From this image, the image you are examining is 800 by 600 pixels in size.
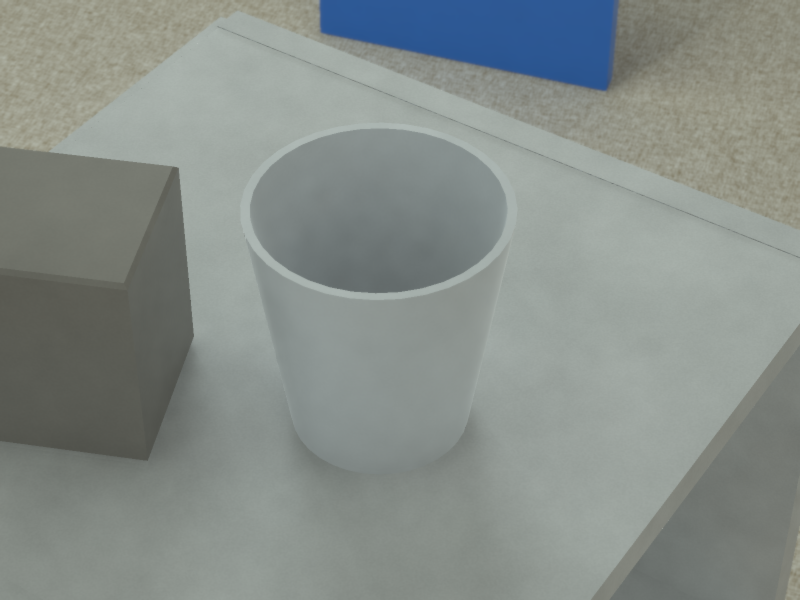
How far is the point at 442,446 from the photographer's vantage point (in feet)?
2.19

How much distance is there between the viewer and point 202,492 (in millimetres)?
659

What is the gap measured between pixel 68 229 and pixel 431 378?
0.402 ft

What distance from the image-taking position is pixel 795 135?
2.87m

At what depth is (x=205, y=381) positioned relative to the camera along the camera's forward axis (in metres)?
0.70

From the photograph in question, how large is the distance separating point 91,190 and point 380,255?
0.10m

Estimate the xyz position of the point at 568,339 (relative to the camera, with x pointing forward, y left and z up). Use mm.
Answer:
(712, -59, -14)

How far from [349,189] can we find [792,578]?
1704 millimetres

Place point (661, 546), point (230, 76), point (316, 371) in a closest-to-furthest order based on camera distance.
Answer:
point (316, 371), point (230, 76), point (661, 546)

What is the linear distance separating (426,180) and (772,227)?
160mm

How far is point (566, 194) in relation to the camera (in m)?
0.77

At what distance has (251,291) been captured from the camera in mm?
731

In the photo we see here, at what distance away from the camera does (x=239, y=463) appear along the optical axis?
668 mm

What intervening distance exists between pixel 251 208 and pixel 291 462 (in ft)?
0.30

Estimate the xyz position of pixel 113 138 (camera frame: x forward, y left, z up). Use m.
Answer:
(0.797, 0.112, 0.063)

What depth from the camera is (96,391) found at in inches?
25.55

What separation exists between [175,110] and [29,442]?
18.8 centimetres

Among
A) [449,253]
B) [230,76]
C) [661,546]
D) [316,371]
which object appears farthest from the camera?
[661,546]

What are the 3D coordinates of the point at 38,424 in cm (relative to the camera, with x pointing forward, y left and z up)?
(66.5, 11.8, -4.1)

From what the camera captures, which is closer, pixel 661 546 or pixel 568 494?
pixel 568 494

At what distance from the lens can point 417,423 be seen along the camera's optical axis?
64.7 cm

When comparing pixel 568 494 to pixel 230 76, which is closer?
pixel 568 494
